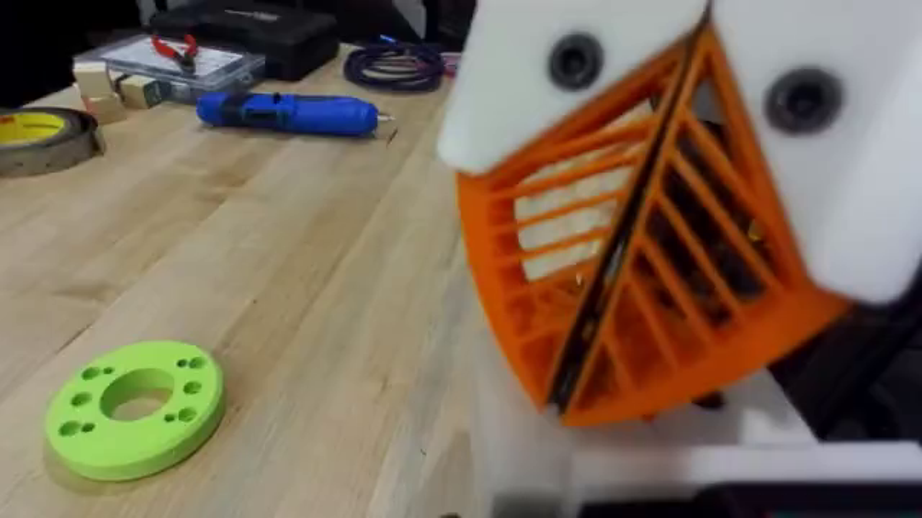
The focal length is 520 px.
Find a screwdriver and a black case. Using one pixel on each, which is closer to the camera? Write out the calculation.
Screwdriver: pixel (290, 112), depth ≈ 60.2 cm
Black case: pixel (238, 22), depth ≈ 76.3 cm
Depths: 60.2 < 76.3
Closer to the camera: screwdriver
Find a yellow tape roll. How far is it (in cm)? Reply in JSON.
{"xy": [43, 137], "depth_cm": 53.3}
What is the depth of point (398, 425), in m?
0.325
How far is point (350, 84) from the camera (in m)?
0.780
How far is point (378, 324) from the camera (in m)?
0.392
